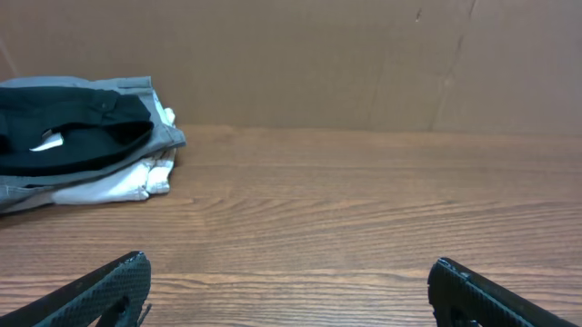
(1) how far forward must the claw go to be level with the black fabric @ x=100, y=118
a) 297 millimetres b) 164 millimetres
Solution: a
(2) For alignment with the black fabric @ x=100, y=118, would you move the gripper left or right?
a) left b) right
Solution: a
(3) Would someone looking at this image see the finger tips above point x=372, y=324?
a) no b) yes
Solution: b
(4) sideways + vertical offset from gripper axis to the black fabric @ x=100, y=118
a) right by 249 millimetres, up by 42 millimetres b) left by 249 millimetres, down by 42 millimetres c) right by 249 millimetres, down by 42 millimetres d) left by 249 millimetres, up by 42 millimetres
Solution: b
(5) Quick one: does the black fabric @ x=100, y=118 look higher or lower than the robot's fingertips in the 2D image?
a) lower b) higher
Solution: b
